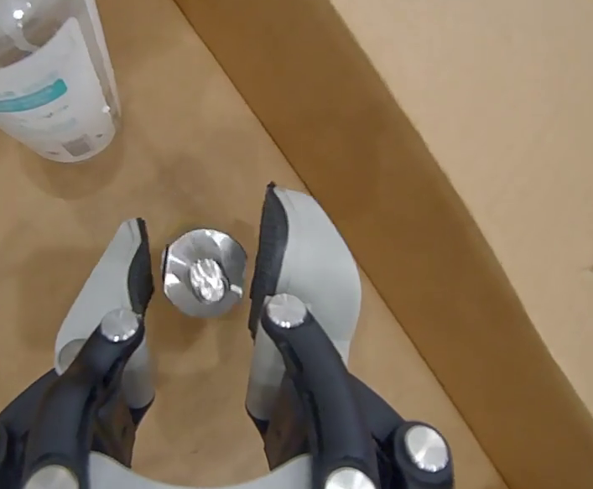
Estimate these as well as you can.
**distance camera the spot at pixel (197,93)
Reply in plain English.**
The camera is 151 millimetres from the spot at pixel (197,93).

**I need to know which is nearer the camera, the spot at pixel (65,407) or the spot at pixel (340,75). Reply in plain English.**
The spot at pixel (65,407), by the look of it.

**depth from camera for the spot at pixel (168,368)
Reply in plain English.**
Maybe 149 millimetres.

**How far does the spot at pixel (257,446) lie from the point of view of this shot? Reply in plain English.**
It's about 161 millimetres away.

